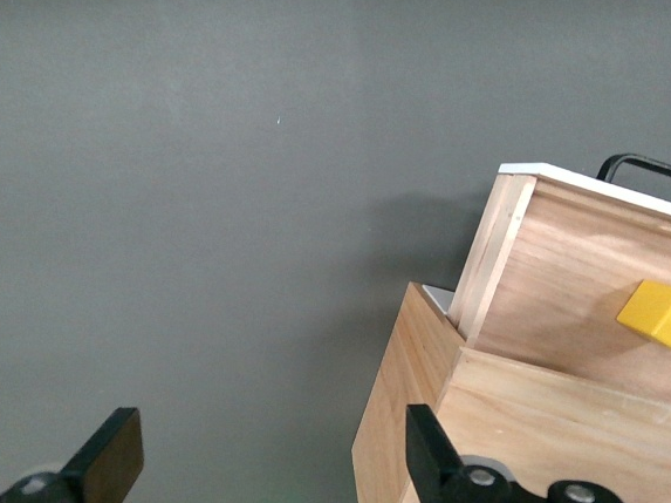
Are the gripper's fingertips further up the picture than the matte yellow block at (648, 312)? no
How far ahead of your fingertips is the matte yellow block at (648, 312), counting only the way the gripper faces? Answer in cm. 24.5cm
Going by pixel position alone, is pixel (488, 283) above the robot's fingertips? yes
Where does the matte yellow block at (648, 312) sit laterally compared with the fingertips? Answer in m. right: 0.321m
